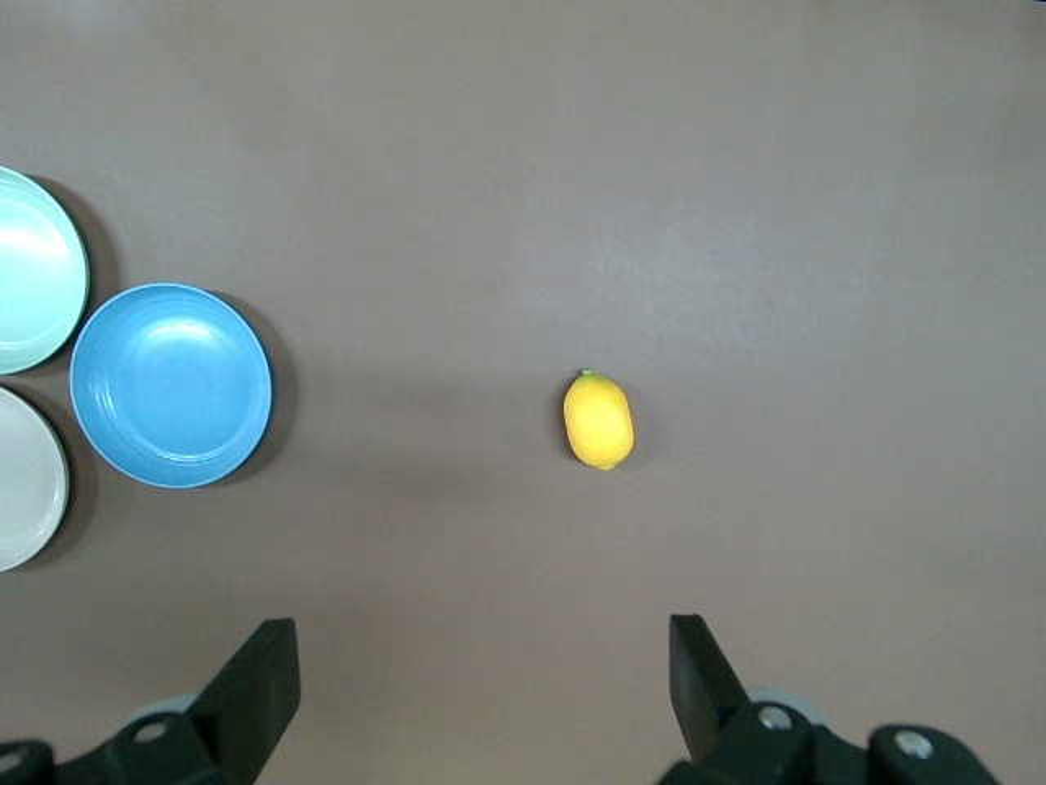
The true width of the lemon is 6 cm.
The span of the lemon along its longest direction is 9 cm.
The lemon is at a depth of 54 cm.
